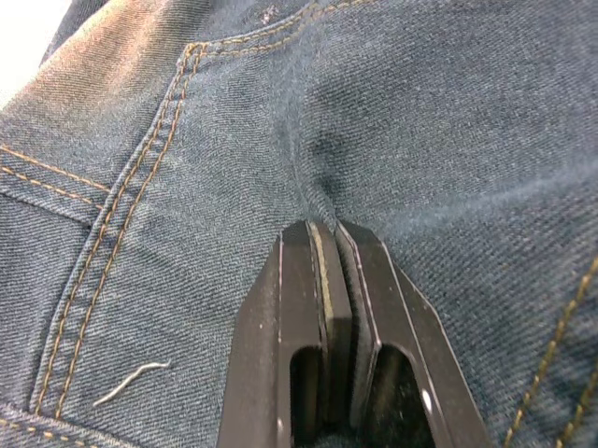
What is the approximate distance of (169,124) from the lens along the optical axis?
0.124m

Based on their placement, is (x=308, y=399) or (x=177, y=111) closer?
(x=308, y=399)

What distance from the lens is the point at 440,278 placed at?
76 millimetres

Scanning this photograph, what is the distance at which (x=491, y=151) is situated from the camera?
8.9 cm

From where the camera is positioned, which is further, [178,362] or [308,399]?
[178,362]

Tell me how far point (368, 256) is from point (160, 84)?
0.110 meters

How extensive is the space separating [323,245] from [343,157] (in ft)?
0.111

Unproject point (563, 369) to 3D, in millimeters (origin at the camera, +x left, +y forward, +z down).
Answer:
(-46, 62, 25)

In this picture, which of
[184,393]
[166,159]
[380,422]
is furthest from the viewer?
[166,159]

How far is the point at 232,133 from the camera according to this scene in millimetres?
119

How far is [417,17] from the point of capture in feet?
0.326

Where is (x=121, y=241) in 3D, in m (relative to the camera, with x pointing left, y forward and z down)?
(0.050, 0.103, 0.005)

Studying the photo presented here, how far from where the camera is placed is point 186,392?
0.085 metres

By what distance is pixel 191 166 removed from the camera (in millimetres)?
114

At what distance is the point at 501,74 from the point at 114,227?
0.114 meters

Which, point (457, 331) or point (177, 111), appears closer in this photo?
point (457, 331)

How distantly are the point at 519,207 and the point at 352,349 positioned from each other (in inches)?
1.82

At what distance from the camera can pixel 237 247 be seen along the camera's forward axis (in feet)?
0.333

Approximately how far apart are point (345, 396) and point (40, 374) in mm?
75

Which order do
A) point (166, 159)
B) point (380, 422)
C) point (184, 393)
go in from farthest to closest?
point (166, 159) > point (184, 393) > point (380, 422)

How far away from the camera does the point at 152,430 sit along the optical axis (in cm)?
8.1

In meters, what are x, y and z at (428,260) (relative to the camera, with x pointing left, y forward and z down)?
(-0.028, 0.078, 0.008)

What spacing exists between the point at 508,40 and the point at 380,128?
4.1 cm
